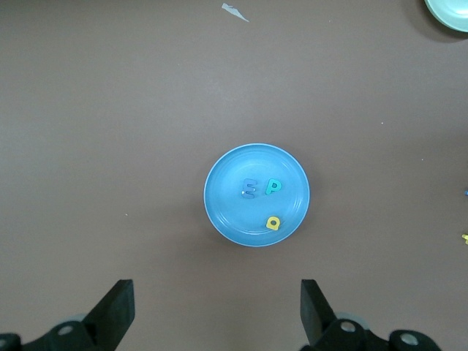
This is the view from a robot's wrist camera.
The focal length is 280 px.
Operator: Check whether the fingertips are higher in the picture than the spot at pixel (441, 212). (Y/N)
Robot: N.
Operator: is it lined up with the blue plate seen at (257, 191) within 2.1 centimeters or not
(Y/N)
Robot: N.
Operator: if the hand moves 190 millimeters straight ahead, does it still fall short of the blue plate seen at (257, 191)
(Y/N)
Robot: Y.
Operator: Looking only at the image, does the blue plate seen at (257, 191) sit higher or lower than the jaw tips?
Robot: Higher.
